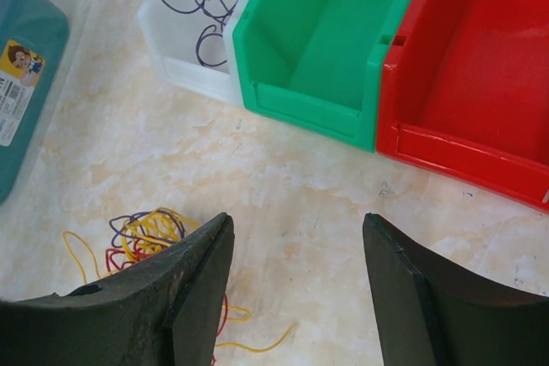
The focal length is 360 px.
Prompt: what depth is the red bin @ <520, 81> at
Use cm. Number only.
Response: 25.2

Prompt: how far left or right do the fingers have to go to be in line with the red bin @ <520, 81>
Use cm. Number only. Positive means right.
Response: 15.2

